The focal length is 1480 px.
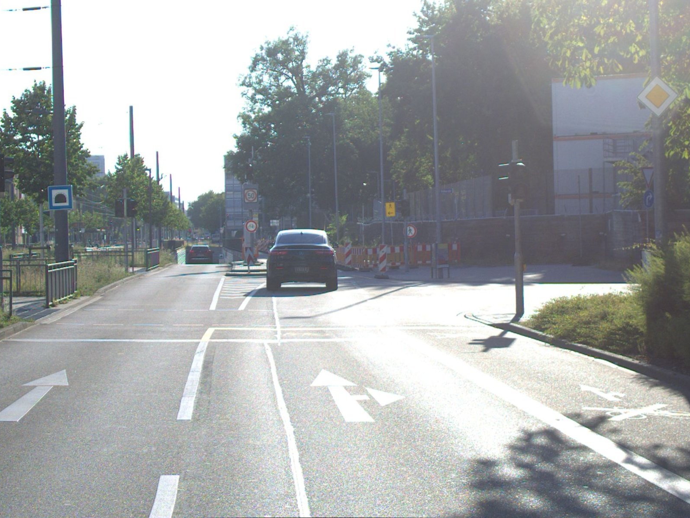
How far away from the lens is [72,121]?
152ft

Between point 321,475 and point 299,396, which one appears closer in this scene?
point 321,475

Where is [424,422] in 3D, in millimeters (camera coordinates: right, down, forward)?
(680, 1393, 12678)

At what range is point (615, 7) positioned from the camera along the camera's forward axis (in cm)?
2269

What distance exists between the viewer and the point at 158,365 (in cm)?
1781

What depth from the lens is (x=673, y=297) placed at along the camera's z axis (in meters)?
18.3

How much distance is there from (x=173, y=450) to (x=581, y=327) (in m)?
11.5

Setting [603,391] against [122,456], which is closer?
[122,456]

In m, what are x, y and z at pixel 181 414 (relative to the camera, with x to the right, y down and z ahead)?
(-1.43, 1.34, 12.86)

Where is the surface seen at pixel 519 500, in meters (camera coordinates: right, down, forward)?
(1.04, 1.43, 8.84)

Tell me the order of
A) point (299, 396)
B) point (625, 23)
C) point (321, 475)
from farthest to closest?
point (625, 23) → point (299, 396) → point (321, 475)

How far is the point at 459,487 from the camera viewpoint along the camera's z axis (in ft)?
30.4

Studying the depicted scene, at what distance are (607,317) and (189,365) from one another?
6434 mm

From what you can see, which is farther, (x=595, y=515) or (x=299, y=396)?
(x=299, y=396)

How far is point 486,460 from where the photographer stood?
10413 mm

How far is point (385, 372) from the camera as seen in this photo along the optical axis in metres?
17.1

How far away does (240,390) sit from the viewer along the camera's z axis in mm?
15027

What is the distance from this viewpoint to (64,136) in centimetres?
4636

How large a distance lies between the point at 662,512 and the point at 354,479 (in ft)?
6.66

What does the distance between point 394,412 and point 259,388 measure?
2.26 meters

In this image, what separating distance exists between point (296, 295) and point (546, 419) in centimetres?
2488

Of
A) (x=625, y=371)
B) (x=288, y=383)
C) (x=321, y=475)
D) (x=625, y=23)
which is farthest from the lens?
(x=625, y=23)

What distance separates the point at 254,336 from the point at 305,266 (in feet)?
56.4
